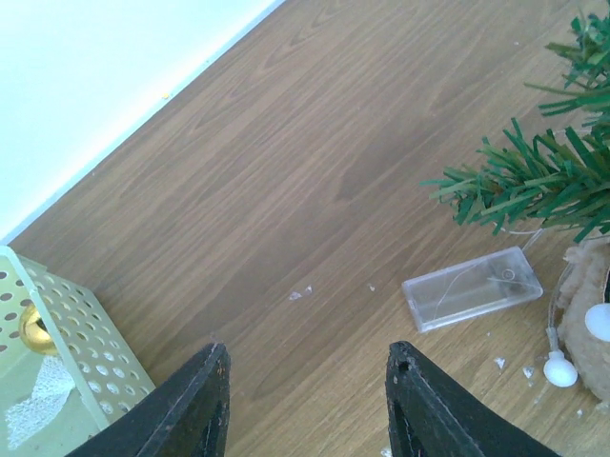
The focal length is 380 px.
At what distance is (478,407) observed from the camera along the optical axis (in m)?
0.06

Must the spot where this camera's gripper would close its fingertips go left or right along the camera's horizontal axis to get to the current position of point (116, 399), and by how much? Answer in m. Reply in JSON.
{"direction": "left", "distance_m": 0.109}

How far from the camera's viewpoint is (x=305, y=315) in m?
0.27

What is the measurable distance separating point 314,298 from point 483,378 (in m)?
0.12

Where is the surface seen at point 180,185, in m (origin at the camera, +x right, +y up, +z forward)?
(-0.114, 0.044, 0.345)

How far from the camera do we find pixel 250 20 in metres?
0.44

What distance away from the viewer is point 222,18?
42.2 cm

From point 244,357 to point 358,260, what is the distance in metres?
0.11

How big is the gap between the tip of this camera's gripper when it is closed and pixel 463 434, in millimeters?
47

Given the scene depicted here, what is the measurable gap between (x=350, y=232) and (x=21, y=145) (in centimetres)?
33.5

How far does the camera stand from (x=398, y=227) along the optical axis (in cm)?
27.4

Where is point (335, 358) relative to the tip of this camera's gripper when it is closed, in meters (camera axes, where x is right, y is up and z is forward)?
(0.021, -0.050, 0.154)

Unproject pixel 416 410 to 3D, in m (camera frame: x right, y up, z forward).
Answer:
(0.022, -0.035, 0.072)

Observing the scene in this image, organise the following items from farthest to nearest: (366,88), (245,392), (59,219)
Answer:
(59,219)
(366,88)
(245,392)

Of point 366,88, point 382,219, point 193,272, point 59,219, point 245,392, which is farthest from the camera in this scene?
point 59,219

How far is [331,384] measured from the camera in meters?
0.24

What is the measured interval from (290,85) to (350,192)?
0.14 meters

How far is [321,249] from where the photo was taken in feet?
0.93

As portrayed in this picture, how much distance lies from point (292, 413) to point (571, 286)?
7.36 inches

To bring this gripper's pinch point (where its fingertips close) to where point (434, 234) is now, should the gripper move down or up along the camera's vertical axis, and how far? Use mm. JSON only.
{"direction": "up", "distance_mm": 33}

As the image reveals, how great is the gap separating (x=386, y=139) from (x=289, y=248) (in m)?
0.12

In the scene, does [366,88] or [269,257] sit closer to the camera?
[269,257]

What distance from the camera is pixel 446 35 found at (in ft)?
1.10

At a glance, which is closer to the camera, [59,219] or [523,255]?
[523,255]

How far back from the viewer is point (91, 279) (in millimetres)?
328

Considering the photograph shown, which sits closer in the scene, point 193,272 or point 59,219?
point 193,272

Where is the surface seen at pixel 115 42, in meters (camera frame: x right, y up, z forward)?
(-0.184, 0.187, 0.363)
